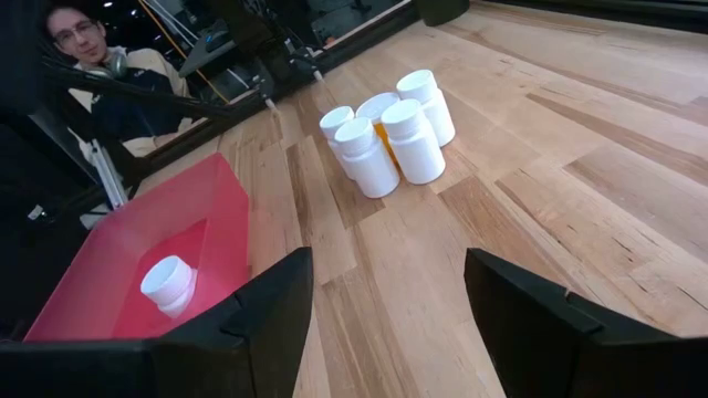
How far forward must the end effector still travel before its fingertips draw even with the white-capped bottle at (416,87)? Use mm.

Roughly 247 mm.

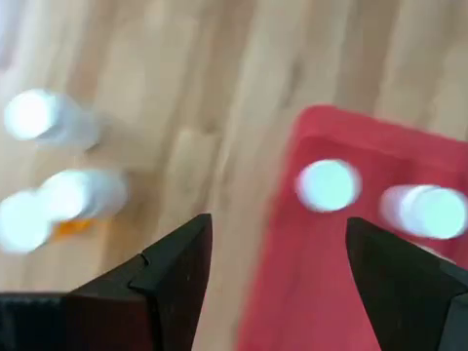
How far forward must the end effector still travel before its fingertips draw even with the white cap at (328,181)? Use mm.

Roughly 113 mm.

